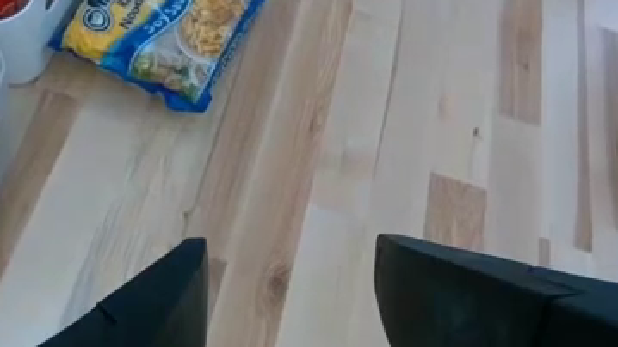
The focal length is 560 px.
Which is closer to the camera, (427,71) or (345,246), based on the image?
(345,246)

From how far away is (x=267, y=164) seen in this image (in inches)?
16.02

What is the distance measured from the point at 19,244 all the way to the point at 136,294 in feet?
0.978

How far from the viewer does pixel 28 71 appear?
0.368 meters

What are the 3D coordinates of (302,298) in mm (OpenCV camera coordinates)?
(-6, 82, 370)

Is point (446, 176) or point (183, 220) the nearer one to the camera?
point (183, 220)

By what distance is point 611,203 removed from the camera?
1.571 ft

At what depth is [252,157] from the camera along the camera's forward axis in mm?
405

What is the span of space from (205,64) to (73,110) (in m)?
0.101

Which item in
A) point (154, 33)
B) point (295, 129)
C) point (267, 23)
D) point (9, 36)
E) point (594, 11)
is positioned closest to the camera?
point (9, 36)

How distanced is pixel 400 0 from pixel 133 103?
265 mm

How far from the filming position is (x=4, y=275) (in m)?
0.321

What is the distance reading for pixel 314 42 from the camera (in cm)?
46.9

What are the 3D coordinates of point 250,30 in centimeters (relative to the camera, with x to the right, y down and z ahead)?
(-4.9, -11.9, 45.6)

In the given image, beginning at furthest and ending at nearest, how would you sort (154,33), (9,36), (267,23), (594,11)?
(594,11) → (267,23) → (154,33) → (9,36)

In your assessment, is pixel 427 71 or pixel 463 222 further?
pixel 427 71

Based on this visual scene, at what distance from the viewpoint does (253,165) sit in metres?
0.403

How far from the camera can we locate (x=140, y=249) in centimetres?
35.3

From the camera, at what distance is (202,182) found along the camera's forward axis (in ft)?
1.264

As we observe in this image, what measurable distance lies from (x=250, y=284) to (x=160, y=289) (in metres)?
0.290

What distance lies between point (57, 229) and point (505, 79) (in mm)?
388

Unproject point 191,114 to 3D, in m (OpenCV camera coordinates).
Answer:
(-0.087, -0.044, 0.407)

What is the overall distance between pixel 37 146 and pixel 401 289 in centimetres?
33.8
